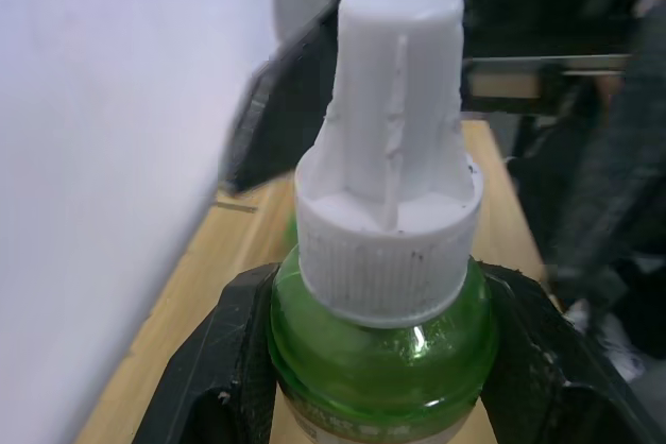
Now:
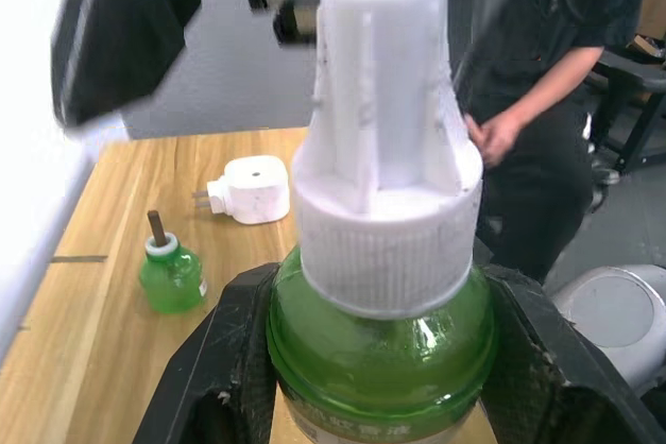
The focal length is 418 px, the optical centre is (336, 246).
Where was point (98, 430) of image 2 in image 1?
hidden
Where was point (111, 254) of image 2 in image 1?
[260, 207]
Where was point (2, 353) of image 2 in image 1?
[168, 271]
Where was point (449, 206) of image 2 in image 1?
moved
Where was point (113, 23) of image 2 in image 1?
moved
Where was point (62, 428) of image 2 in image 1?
hidden
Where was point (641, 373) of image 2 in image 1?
out of view
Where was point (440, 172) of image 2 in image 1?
moved
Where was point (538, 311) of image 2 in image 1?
on the gripper
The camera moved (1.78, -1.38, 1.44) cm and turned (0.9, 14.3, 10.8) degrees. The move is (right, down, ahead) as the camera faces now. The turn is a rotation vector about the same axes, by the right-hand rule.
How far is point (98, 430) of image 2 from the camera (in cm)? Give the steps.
In image 1: hidden, so can't triangulate
Depth by eye ≈ 22.0 cm
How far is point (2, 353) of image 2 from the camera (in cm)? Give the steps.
In image 1: (168, 271)
Lens distortion: too large to triangulate
Depth by eye ≈ 27.2 cm
